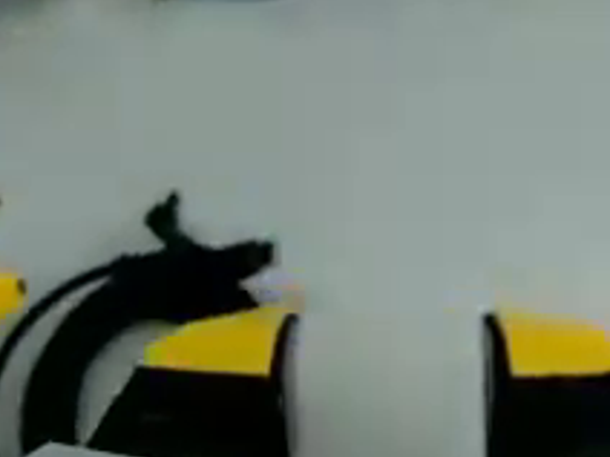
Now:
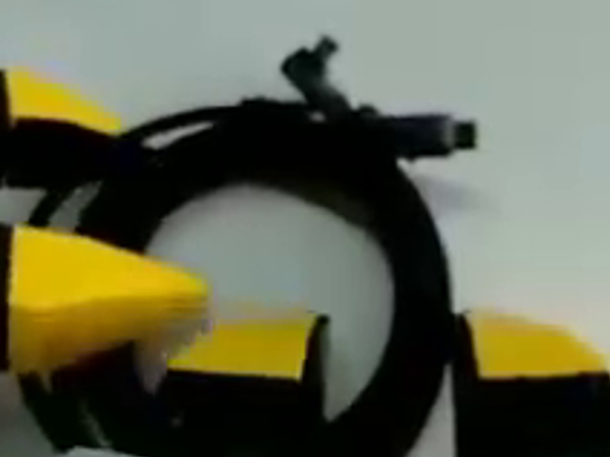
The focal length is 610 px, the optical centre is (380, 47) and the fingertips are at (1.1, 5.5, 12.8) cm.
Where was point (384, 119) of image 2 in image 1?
[218, 252]
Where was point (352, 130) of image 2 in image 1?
[203, 264]
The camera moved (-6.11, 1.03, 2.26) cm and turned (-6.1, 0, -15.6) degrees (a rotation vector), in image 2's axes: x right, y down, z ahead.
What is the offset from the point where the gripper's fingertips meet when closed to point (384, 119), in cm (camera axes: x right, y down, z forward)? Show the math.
Match in image 1: (218, 252)
Lens distortion: too large to triangulate
Depth by eye ≈ 14.6 cm
Right of the camera = (x - centre x) · depth / focal length = (384 - 380) · 14.6 / 610 = 0.1 cm
Down from the camera = (y - centre y) · depth / focal length = (119 - 47) · 14.6 / 610 = 1.7 cm
From the fingertips = (right, down, depth) - fingertips = (0.1, 1.7, 14.6) - (1.1, 5.5, 12.8) = (-1.0, -3.8, 1.8) cm
Between the fingers? no
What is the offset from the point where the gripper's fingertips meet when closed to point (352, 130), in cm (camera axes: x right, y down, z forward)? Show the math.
Match in image 1: (203, 264)
Lens distortion: too large to triangulate
Depth by eye ≈ 14.8 cm
Right of the camera = (x - centre x) · depth / focal length = (352 - 380) · 14.8 / 610 = -0.7 cm
Down from the camera = (y - centre y) · depth / focal length = (130 - 47) · 14.8 / 610 = 2.0 cm
From the fingertips = (right, down, depth) - fingertips = (-0.7, 2.0, 14.8) - (1.1, 5.5, 12.8) = (-1.8, -3.5, 2.0) cm
Between the fingers? no
